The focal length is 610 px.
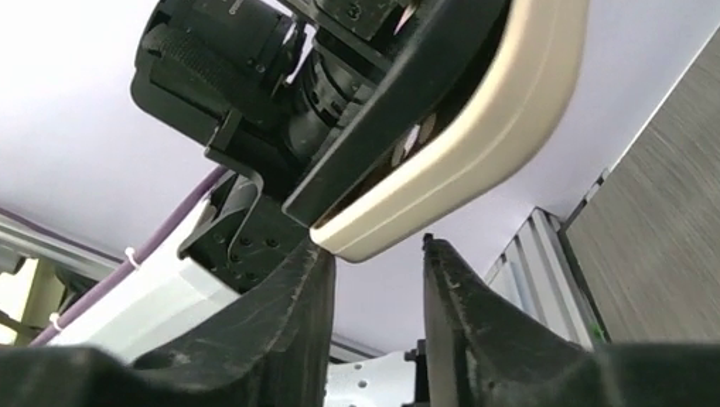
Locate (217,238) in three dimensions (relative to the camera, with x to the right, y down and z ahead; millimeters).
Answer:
(-72, 17, 314)

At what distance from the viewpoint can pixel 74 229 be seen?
0.755 meters

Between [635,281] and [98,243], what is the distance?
23.99 inches

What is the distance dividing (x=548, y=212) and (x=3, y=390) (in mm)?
721

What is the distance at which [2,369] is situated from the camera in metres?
0.034

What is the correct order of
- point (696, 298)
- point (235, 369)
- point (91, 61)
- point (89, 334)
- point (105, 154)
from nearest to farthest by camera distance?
point (235, 369)
point (89, 334)
point (696, 298)
point (91, 61)
point (105, 154)

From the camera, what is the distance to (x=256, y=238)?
0.999 feet

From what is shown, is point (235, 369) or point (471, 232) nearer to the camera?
point (235, 369)

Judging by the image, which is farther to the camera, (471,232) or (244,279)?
(471,232)

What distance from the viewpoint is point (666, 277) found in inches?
17.96

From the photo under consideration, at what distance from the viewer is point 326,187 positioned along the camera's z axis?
0.116m

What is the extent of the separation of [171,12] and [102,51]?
0.437 metres

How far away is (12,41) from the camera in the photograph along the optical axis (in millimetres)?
641

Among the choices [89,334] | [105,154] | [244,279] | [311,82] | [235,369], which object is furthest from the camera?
[105,154]

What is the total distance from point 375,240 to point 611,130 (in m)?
0.617

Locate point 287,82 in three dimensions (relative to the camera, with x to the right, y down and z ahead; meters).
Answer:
(-0.033, -0.055, 0.280)

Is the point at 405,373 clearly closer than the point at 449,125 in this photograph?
No

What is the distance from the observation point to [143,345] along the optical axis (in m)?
0.378

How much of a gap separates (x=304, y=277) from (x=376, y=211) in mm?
20

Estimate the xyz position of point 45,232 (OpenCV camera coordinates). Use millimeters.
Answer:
(-374, 34, 747)

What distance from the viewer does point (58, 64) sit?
651 millimetres

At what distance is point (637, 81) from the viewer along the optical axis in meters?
0.626

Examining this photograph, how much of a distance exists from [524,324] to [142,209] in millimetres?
705
